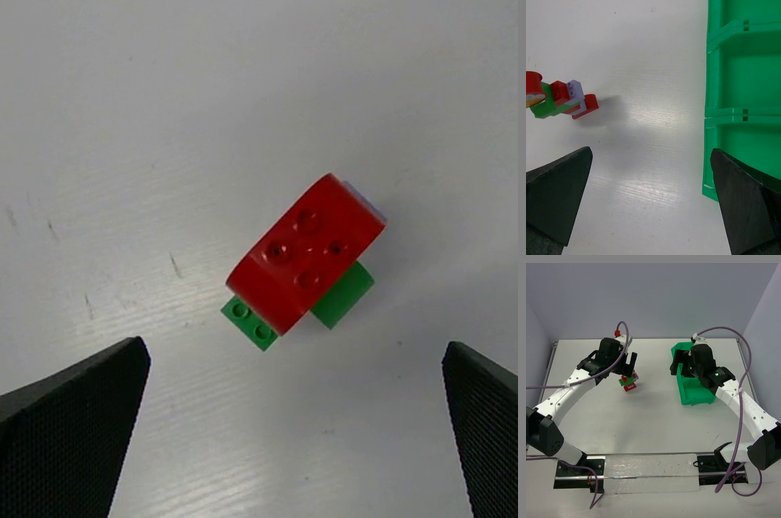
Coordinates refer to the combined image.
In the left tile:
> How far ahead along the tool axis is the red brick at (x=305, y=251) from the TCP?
5.7 centimetres from the fingertips.
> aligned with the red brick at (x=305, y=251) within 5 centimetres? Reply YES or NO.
YES.
